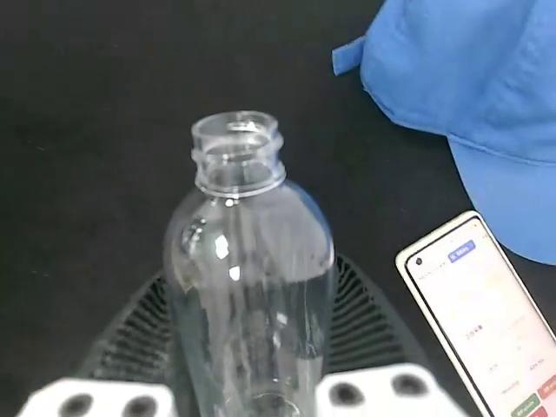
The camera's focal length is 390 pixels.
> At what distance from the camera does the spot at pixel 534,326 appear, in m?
0.264 m
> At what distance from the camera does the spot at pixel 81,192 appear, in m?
0.232 m
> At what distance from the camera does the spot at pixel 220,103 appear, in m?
0.260 m
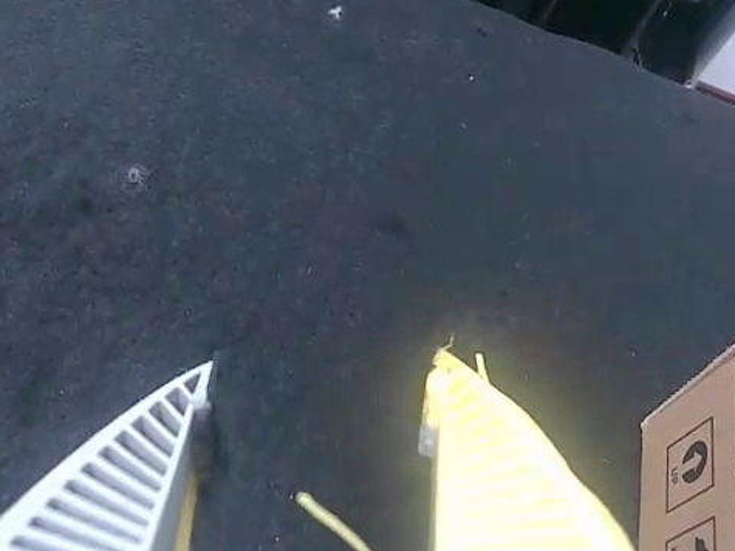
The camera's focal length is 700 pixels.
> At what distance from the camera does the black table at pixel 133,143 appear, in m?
0.281 m
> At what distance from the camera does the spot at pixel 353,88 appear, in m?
0.336 m
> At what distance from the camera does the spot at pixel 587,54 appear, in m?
0.399 m
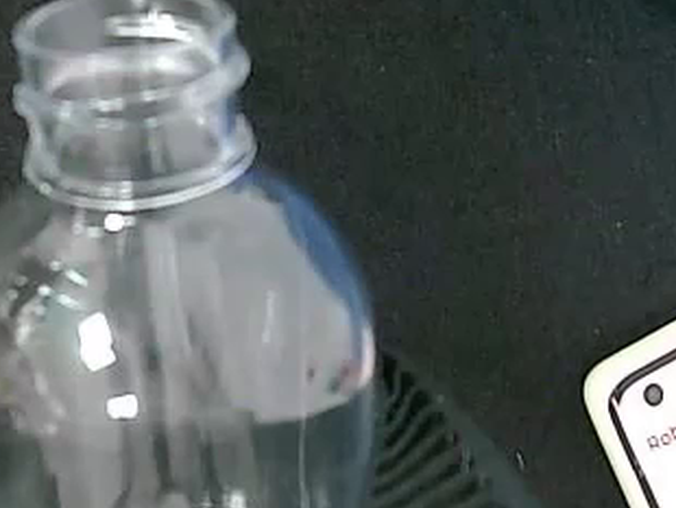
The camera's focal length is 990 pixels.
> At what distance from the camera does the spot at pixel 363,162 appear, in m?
0.214 m
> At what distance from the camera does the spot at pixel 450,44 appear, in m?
0.222 m
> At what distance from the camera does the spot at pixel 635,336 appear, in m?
0.230 m
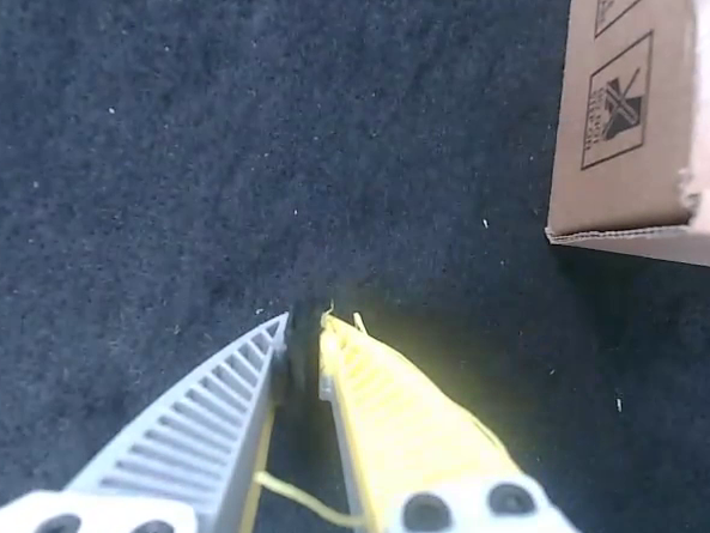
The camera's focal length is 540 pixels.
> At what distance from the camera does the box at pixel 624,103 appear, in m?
0.113 m
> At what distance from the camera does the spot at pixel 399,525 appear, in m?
0.073 m
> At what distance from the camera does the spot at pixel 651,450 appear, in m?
0.145 m
